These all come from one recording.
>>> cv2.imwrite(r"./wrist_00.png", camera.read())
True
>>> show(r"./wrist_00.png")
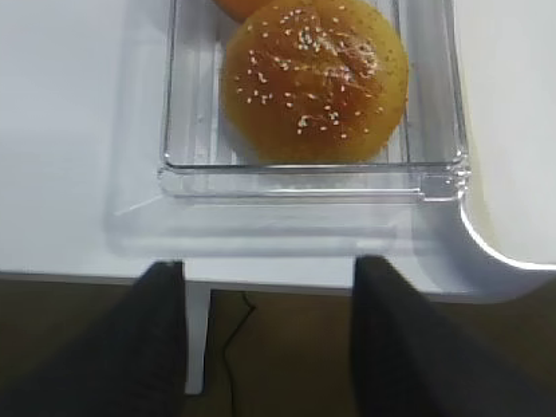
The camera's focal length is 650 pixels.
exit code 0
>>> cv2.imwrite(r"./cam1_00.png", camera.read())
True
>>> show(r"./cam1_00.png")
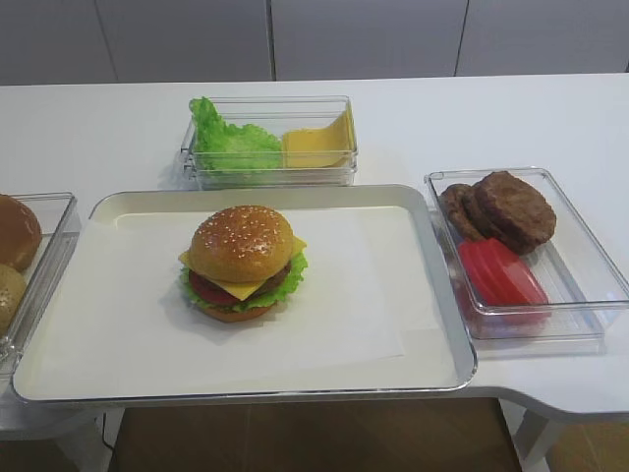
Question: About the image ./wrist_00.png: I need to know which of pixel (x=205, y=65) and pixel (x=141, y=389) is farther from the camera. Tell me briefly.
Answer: Given pixel (x=205, y=65) and pixel (x=141, y=389), the farther one from the lens is pixel (x=205, y=65).

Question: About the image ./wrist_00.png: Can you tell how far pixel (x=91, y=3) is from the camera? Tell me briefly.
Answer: The range from the camera to pixel (x=91, y=3) is 38cm.

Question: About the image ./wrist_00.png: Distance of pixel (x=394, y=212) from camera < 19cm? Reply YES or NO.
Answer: NO

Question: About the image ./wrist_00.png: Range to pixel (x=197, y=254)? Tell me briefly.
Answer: Along the camera's viewing axis, pixel (x=197, y=254) is 33cm out.

